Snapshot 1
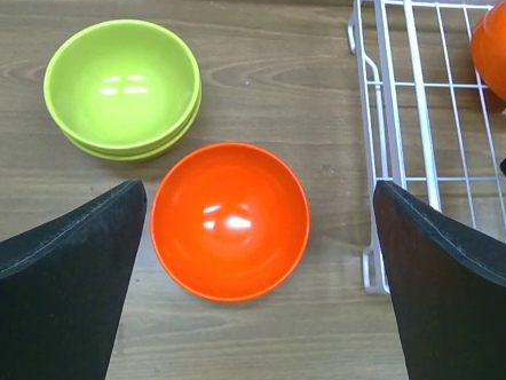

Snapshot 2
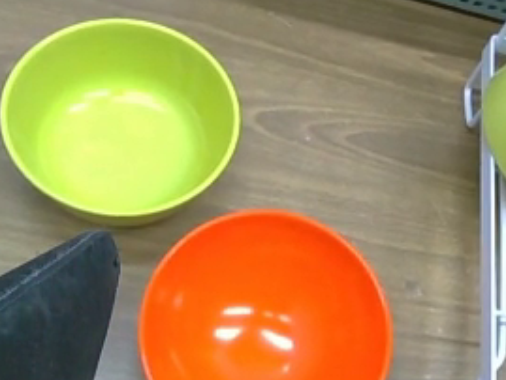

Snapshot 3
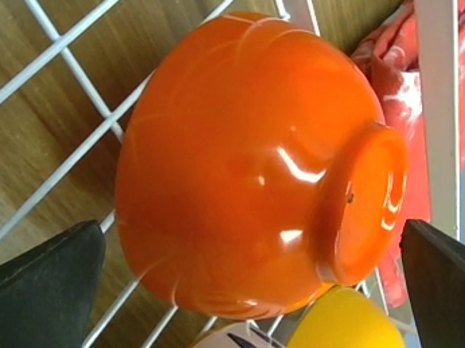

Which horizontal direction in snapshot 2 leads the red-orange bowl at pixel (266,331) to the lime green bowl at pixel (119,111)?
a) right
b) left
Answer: b
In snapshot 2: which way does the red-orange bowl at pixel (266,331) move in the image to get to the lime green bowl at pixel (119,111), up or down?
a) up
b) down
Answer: a
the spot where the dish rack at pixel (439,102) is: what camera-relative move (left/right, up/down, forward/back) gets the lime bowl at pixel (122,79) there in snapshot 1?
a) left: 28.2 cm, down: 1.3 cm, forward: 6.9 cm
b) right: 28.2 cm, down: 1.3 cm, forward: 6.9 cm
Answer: b
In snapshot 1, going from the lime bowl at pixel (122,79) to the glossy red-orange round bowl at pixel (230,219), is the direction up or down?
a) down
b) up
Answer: a
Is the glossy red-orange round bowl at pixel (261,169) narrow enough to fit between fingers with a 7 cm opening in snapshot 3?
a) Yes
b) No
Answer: b
